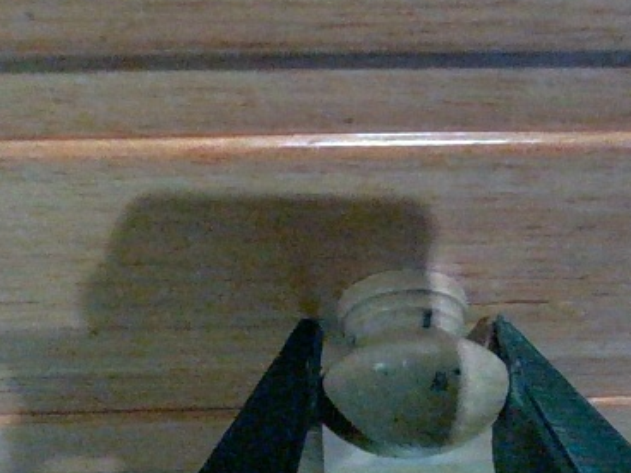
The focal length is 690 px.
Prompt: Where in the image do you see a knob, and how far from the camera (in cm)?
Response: (414, 386), 8 centimetres

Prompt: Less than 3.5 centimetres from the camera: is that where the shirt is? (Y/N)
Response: I can't spot any shirt.

